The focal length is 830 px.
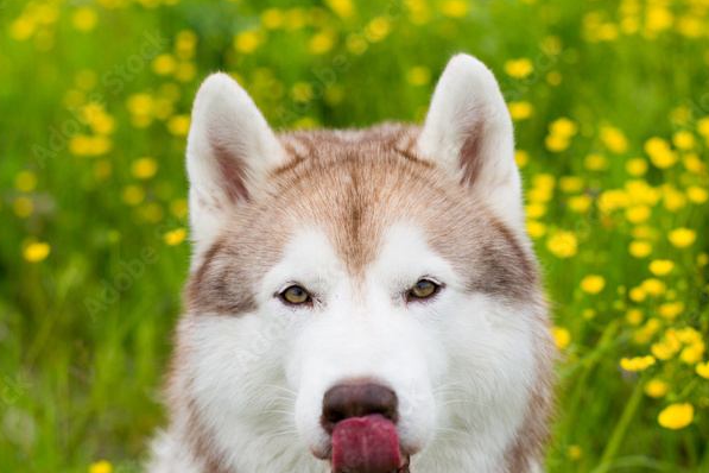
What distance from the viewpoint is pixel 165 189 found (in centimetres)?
486

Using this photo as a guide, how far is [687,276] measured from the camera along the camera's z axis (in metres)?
3.58

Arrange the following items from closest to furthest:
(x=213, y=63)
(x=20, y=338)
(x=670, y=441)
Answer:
(x=670, y=441), (x=20, y=338), (x=213, y=63)

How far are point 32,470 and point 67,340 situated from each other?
1.12 meters

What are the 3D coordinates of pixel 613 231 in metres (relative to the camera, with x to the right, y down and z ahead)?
(1.19, -0.03, 3.75)

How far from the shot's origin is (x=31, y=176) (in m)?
4.90

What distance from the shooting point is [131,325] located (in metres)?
4.15

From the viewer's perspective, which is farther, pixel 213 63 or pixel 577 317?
pixel 213 63

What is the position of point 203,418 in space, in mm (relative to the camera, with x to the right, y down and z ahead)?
(-426, 517, 2359)

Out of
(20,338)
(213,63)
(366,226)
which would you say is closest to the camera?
(366,226)

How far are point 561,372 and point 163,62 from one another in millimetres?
3502

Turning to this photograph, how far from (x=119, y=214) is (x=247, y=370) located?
297 centimetres

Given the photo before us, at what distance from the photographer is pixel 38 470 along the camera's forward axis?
139 inches

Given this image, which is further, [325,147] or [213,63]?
[213,63]

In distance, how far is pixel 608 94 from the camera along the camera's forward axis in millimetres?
4943

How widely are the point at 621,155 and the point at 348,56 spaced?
2000 mm

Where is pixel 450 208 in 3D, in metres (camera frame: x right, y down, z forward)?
(0.27, -0.08, 2.34)

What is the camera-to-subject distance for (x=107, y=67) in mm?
5758

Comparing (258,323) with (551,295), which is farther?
(551,295)

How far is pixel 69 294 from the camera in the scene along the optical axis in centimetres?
461

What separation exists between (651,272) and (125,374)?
2622 mm

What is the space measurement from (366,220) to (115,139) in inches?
134

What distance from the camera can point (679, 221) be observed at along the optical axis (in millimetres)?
3612
